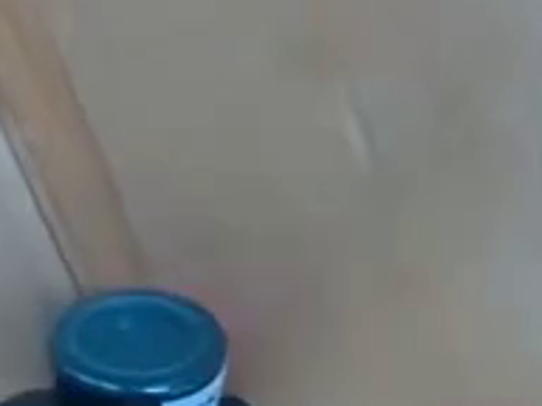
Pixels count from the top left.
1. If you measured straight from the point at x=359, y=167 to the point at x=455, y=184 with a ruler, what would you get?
I get 0.3 in.
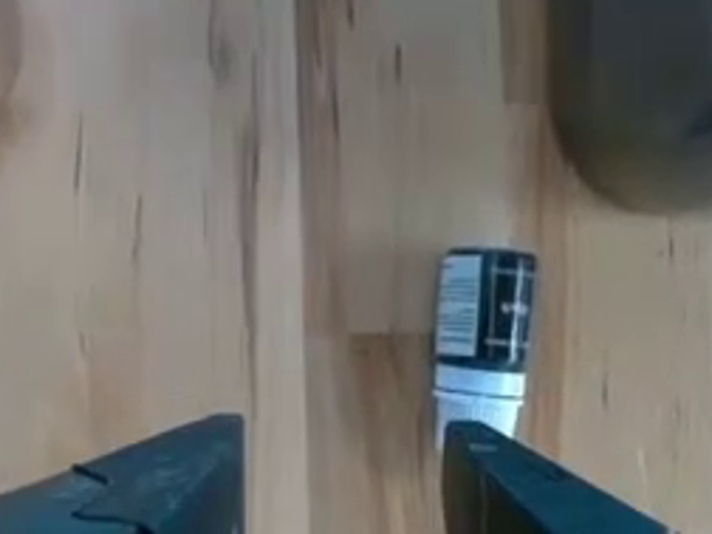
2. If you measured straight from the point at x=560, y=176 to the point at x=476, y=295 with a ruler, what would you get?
I get 1.5 in.
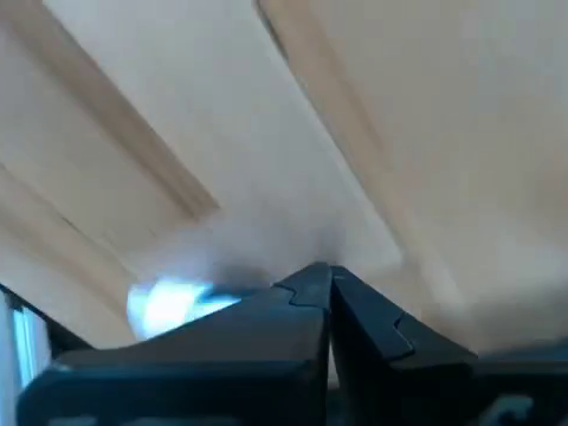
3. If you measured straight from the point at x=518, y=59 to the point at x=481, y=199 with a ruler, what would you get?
I get 1.3 in.
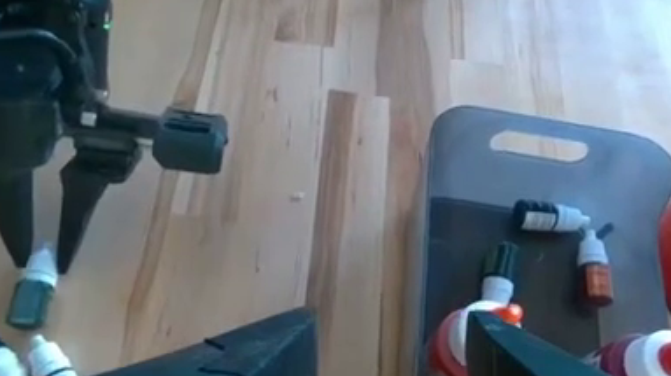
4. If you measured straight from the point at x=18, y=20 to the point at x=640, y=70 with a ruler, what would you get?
I get 17.0 in.
